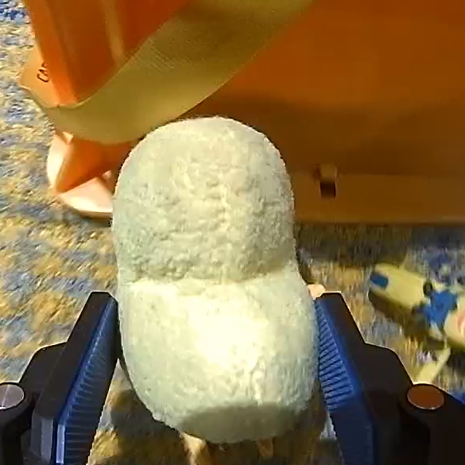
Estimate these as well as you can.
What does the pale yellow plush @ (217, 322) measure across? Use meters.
It measures about 0.040 m.
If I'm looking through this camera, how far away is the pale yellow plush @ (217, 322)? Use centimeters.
Estimated at 9.3 cm.
